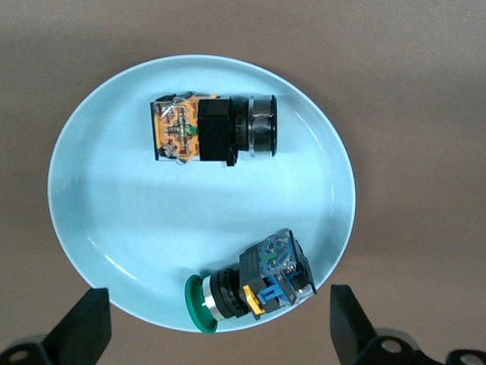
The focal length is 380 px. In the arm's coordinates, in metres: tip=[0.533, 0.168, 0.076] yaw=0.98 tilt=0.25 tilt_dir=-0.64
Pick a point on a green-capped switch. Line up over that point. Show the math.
Green-capped switch: pixel (248, 289)
Where the gripper would land: (231, 204)
Error right in the picture ≈ 0.011 m
Error up in the picture ≈ -0.037 m
Picture right, in the arm's axes = (cos(yaw), sin(yaw)) = (cos(0.98), sin(0.98)) = (0.557, 0.830)
Picture up, in the arm's axes = (-sin(yaw), cos(yaw)) = (-0.830, 0.557)
Move = error right × picture right + error up × picture up = 0.011 × (0.557, 0.830) + (-0.037) × (-0.830, 0.557) = (0.037, -0.011) m
Target = tip + move = (0.533, 0.168) + (0.037, -0.011) = (0.570, 0.157) m
Length of the move = √(0.037² + (-0.011)²) = 0.039 m
Already lined up (within 0.02 m)? 0.039 ≥ 0.02, so no
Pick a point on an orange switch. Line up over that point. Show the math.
Orange switch: pixel (209, 130)
Where the gripper would land: (231, 204)
Error right in the picture ≈ -0.009 m
Error up in the picture ≈ 0.058 m
Picture right, in the arm's axes = (cos(yaw), sin(yaw)) = (cos(0.98), sin(0.98)) = (0.557, 0.830)
Picture up, in the arm's axes = (-sin(yaw), cos(yaw)) = (-0.830, 0.557)
Move = error right × picture right + error up × picture up = -0.009 × (0.557, 0.830) + 0.058 × (-0.830, 0.557) = (-0.053, 0.025) m
Target = tip + move = (0.533, 0.168) + (-0.053, 0.025) = (0.480, 0.193) m
Length of the move = √((-0.053)² + 0.025²) = 0.059 m
Already lined up (within 0.02 m)? 0.059 ≥ 0.02, so no
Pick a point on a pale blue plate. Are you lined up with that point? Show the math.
Pale blue plate: pixel (118, 206)
Where the gripper would land: (231, 204)
Error right in the picture ≈ -0.075 m
Error up in the picture ≈ 0.000 m
Picture right, in the arm's axes = (cos(yaw), sin(yaw)) = (cos(0.98), sin(0.98)) = (0.557, 0.830)
Picture up, in the arm's axes = (-sin(yaw), cos(yaw)) = (-0.830, 0.557)
Move = error right × picture right + error up × picture up = -0.075 × (0.557, 0.830) + 0.000 × (-0.830, 0.557) = (-0.042, -0.062) m
Target = tip + move = (0.533, 0.168) + (-0.042, -0.062) = (0.491, 0.106) m
Length of the move = √((-0.042)² + (-0.062)²) = 0.075 m
Lined up (within 0.02 m)? 0.075 ≥ 0.02, so no
